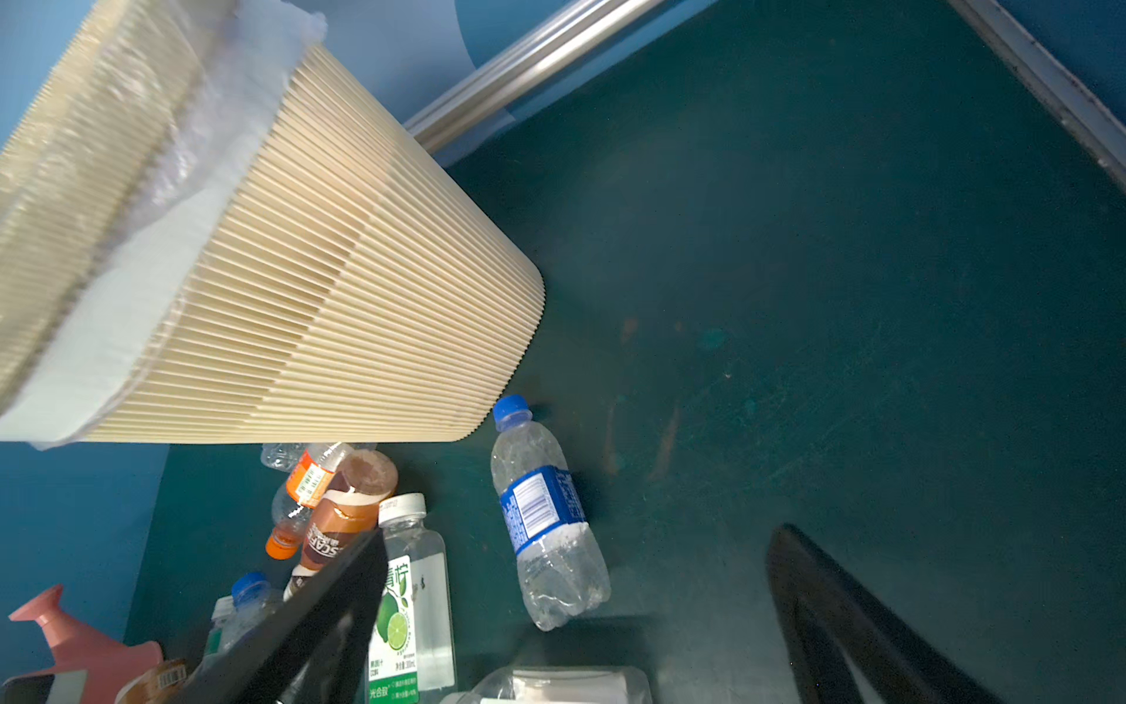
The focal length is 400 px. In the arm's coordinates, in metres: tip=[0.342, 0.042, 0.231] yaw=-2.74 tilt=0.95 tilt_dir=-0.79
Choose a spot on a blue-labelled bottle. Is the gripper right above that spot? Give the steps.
Blue-labelled bottle: pixel (549, 518)
Where the gripper would land: (706, 513)
Error right in the image ≈ -0.096 m
Error up in the image ≈ -0.001 m
Image right, in the arm's axes = (cos(yaw), sin(yaw)) = (cos(-2.74), sin(-2.74)) = (-0.920, -0.391)
Image up, in the arm's axes = (-sin(yaw), cos(yaw)) = (0.391, -0.920)
Move = error right × image right + error up × image up = -0.096 × (-0.920, -0.391) + (-0.001) × (0.391, -0.920) = (0.088, 0.038) m
Goal = tip + move = (0.342, 0.042) + (0.088, 0.038) = (0.430, 0.080) m
Length of the move = √(0.088² + 0.038²) = 0.096 m
Lined up (within 0.02 m)? 0.096 ≥ 0.02, so no
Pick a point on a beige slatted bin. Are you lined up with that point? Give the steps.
Beige slatted bin: pixel (274, 292)
Where the gripper would land: (706, 513)
Error right in the image ≈ -0.152 m
Error up in the image ≈ 0.097 m
Image right, in the arm's axes = (cos(yaw), sin(yaw)) = (cos(-2.74), sin(-2.74)) = (-0.920, -0.391)
Image up, in the arm's axes = (-sin(yaw), cos(yaw)) = (0.391, -0.920)
Move = error right × image right + error up × image up = -0.152 × (-0.920, -0.391) + 0.097 × (0.391, -0.920) = (0.178, -0.030) m
Goal = tip + move = (0.342, 0.042) + (0.178, -0.030) = (0.520, 0.012) m
Length of the move = √(0.178² + (-0.030)²) = 0.181 m
Lined up (within 0.02 m)? 0.181 ≥ 0.02, so no
